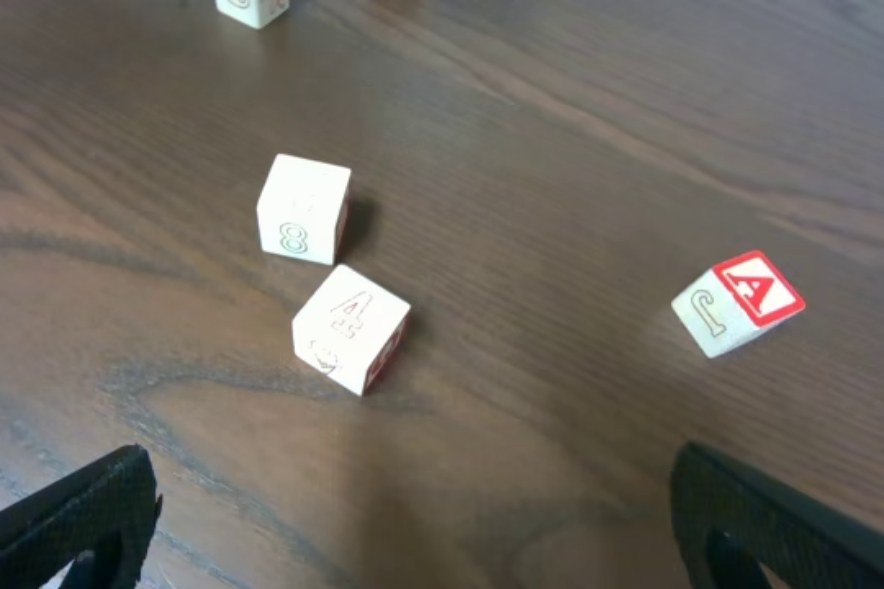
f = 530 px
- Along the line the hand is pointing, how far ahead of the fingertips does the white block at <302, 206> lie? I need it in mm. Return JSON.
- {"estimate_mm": 119}
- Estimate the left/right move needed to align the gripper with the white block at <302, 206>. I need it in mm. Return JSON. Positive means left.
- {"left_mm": 38}
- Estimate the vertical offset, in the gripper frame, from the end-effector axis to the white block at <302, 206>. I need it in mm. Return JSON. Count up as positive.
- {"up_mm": 18}
